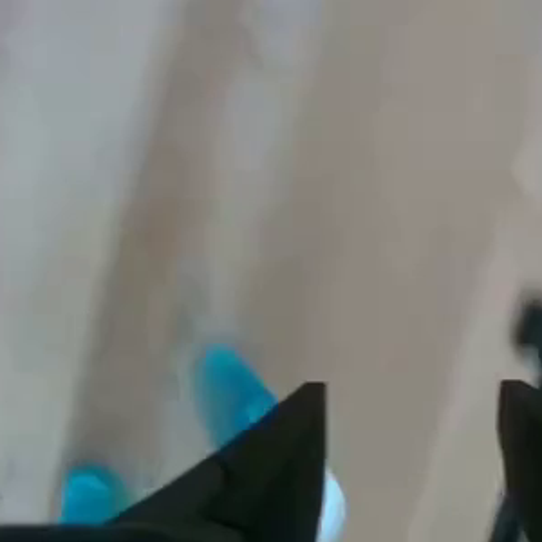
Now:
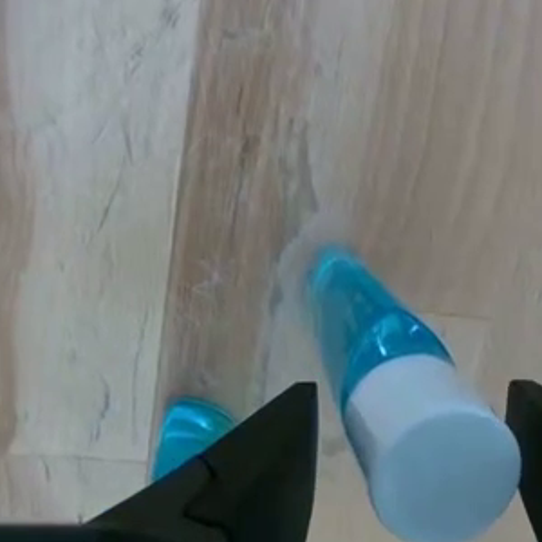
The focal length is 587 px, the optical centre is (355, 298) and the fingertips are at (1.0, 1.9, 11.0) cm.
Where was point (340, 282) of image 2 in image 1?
[224, 376]
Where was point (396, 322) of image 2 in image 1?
[264, 407]
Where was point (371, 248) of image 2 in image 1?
[249, 348]
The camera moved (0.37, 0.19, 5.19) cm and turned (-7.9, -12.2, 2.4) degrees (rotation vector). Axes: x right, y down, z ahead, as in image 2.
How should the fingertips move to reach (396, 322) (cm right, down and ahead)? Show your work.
Match in image 1: (264, 407)
Lens distortion: small
Corrected for the turn = (264, 407) rotated by (7.9, 12.2, -2.4) degrees = (393, 325)
Disparity in x = 393 - 396 = -3 px, too small to triangulate
Depth by eye ≈ 11.2 cm
Right of the camera = (x - centre x) · depth / focal length = (396 - 355) · 11.2 / 587 = 0.8 cm
Down from the camera = (y - centre y) · depth / focal length = (322 - 298) · 11.2 / 587 = 0.5 cm
From the fingertips = (right, down, depth) - fingertips = (0.8, 0.5, 11.2) - (1.0, 1.9, 11.0) = (-0.2, -1.4, 0.2) cm
Between the fingers? maybe
